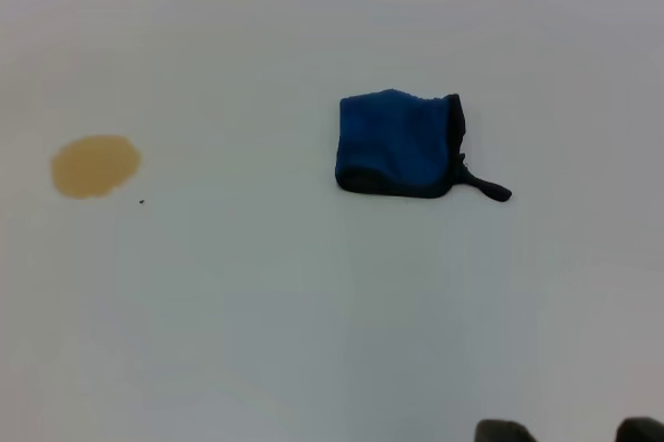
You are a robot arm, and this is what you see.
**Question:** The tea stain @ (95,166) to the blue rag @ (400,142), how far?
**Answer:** About 27.1 cm, straight-line.

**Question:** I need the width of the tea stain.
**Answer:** 7.7 cm, roughly.

